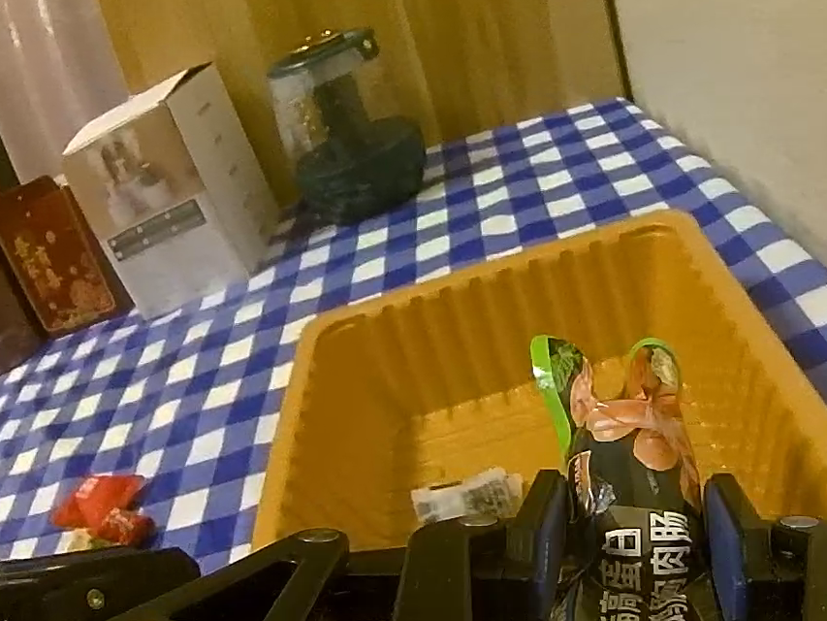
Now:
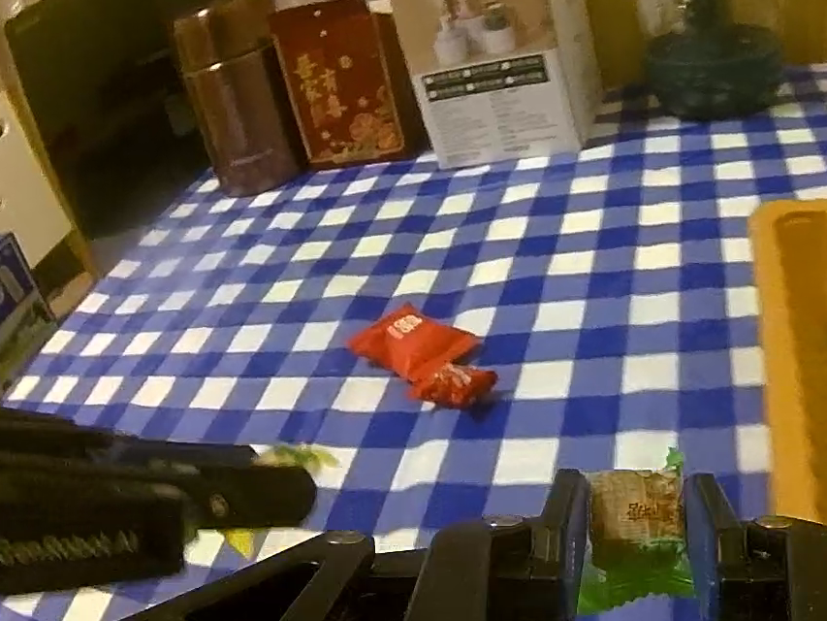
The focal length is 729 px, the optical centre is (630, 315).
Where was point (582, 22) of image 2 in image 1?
[239, 153]
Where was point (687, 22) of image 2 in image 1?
[312, 137]
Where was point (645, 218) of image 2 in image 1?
[285, 337]
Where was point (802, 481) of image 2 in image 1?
hidden
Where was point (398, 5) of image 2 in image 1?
[72, 179]
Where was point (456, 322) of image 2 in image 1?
[137, 468]
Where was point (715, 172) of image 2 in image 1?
[353, 275]
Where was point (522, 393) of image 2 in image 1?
[171, 525]
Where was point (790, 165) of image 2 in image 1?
[419, 252]
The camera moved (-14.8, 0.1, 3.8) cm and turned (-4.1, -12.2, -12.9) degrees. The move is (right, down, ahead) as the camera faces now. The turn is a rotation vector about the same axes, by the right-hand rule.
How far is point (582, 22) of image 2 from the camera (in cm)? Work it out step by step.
Same point in image 1: (239, 153)
Lens distortion: too large to triangulate
Depth ≈ 63.3 cm
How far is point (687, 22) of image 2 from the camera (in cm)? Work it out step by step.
Same point in image 1: (312, 137)
Lens distortion: too large to triangulate
Depth ≈ 56.1 cm
